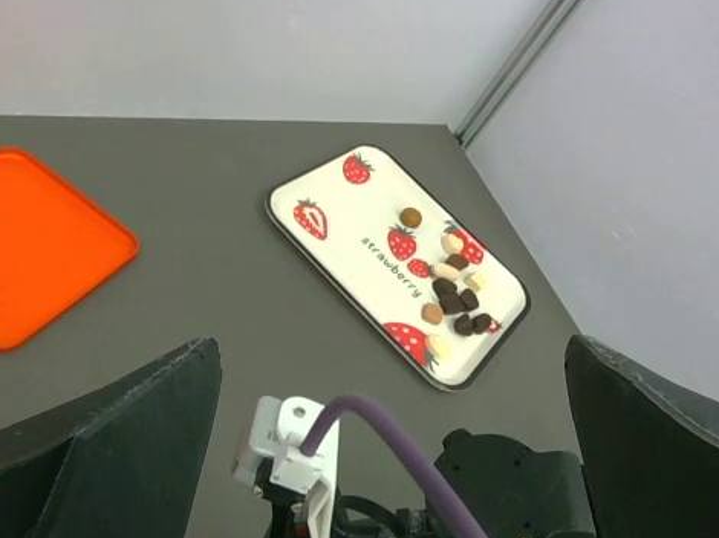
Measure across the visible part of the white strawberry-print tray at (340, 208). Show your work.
Physical size ~ 35.4 cm
Opposite edges: (309, 171), (494, 349)
Size in pixels = sqrt((494 - 309)**2 + (349 - 171)**2) = 257 px
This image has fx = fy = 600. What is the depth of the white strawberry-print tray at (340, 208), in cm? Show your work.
Depth = focal length * physical size / size in pixels = 600 * 35.4 / 257 = 82.6 cm
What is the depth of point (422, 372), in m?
0.722
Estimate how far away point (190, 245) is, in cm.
68.1
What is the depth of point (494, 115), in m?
1.071
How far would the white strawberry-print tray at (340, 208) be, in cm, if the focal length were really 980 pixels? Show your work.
Depth = focal length * physical size / size in pixels = 980 * 35.4 / 257 = 135.0 cm
